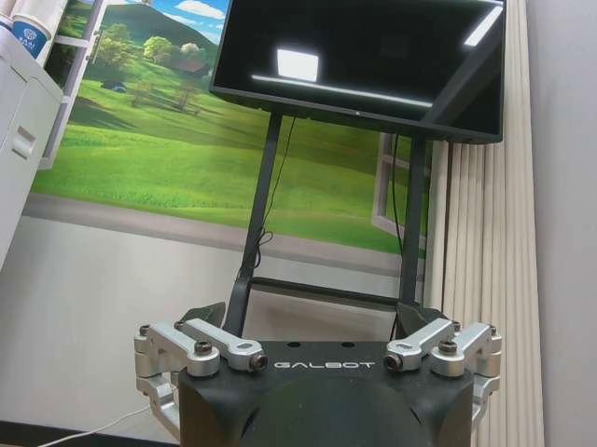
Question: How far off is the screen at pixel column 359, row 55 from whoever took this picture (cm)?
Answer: 117.0 cm.

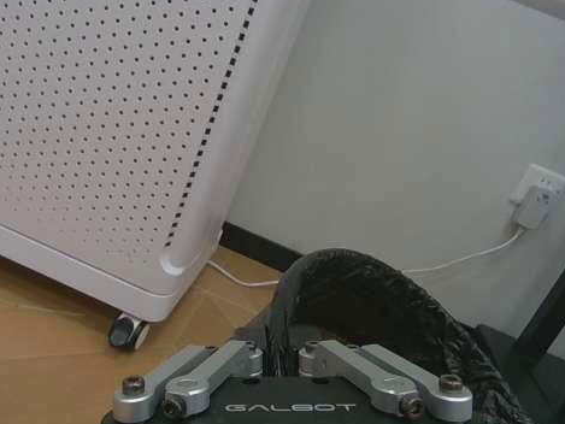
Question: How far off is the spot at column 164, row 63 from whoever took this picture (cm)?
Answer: 52.3 cm.

